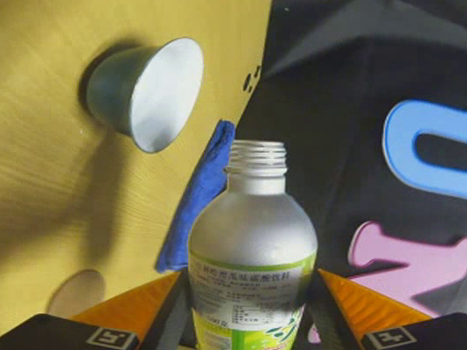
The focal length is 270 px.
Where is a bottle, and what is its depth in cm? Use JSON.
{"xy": [253, 242], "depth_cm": 10.9}
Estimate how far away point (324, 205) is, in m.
0.55
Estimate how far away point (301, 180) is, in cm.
58.2
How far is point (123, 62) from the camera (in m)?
0.12
